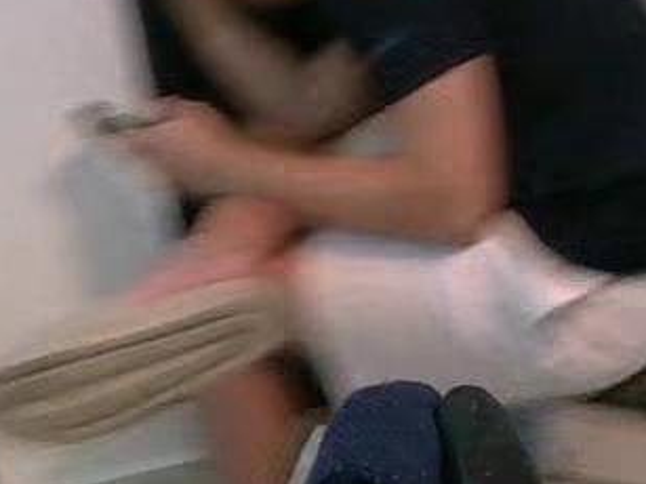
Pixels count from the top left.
Prompt: Depth check: is point 91,36 in front of point 535,306 from the camera's point of view?
Response: nope

Prompt: Point 234,106 is further than point 388,55 by how much in inches? No need to be exact. Digits only.
Response: 8

Prompt: Distance of point 638,312 from camera < 15 in?
Response: nope

Prompt: Point 234,106 to point 367,95, how far in inches? No need to be exact. Digits only.
Response: 8

Prompt: How far do you reckon point 535,306 is from point 91,36 in inches? No need to be exact. Digits only.
Response: 20

